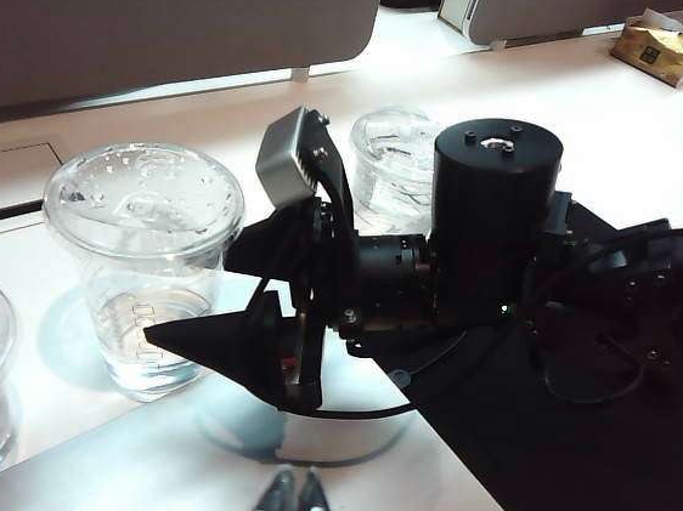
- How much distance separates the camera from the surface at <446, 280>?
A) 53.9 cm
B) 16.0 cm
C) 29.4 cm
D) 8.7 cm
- C) 29.4 cm
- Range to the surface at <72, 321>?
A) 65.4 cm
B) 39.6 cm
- B) 39.6 cm
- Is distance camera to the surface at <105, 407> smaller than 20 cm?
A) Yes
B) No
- B) No
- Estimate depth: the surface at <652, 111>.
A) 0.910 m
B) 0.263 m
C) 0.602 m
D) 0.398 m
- A) 0.910 m
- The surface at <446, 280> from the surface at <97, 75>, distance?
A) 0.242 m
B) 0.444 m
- B) 0.444 m
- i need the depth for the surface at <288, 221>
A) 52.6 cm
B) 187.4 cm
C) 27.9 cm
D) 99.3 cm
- C) 27.9 cm
